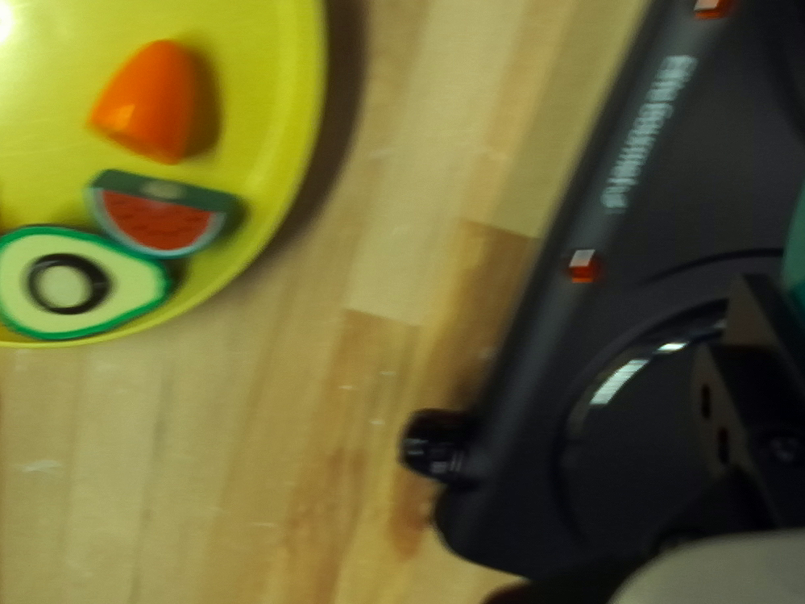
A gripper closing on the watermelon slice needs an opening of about 3.0 cm.
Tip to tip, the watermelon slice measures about 5.1 cm.
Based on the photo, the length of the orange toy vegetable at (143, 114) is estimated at 4.2 cm.
